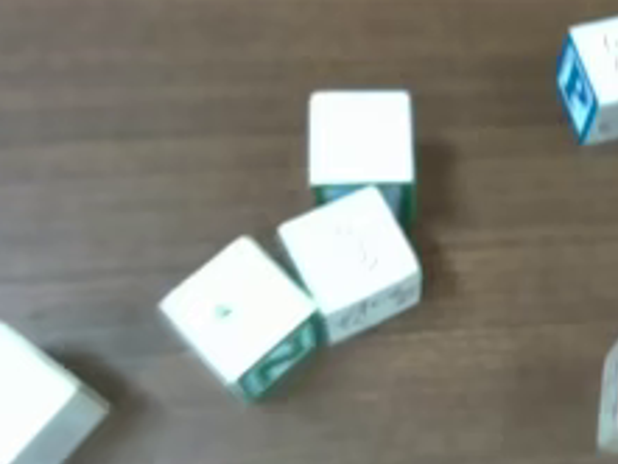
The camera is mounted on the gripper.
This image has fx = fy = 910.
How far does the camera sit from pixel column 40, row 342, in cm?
~28.8 centimetres
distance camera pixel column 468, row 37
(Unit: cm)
~31.9 centimetres
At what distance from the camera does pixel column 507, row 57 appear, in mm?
~315 millimetres
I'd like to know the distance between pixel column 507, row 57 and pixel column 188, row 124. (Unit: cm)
~11.0 centimetres
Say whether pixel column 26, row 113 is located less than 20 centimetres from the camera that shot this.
No
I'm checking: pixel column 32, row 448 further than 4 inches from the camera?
Yes
